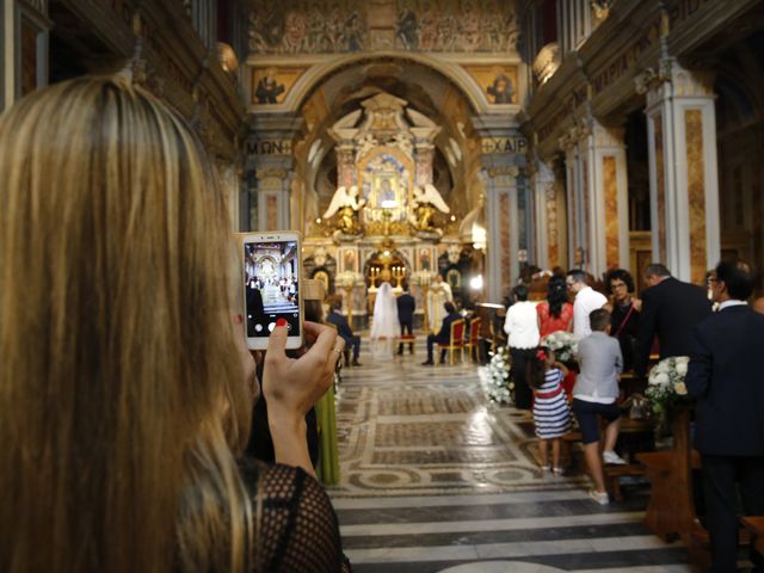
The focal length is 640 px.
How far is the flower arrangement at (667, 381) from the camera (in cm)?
387.7
